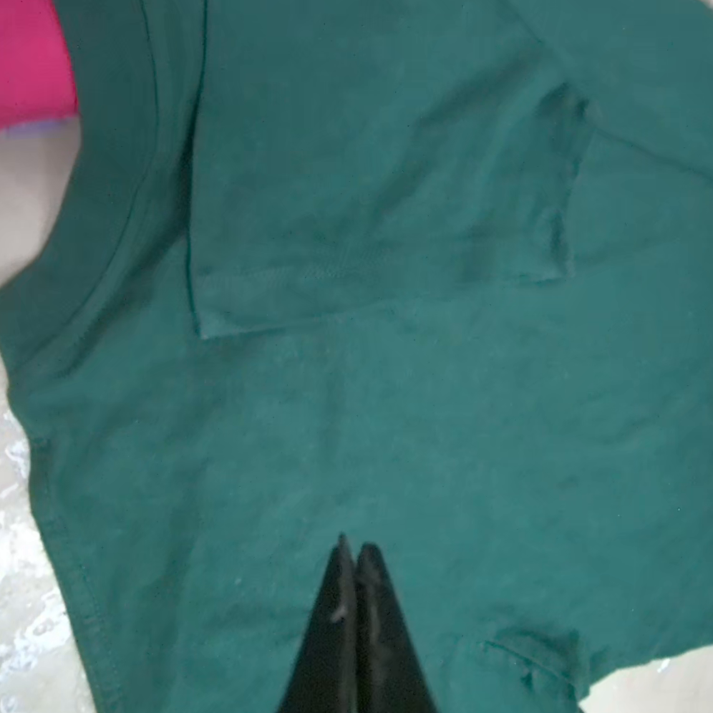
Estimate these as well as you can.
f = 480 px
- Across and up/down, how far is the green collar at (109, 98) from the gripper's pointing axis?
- 79 mm left, 70 mm up
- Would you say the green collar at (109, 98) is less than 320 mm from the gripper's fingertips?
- yes
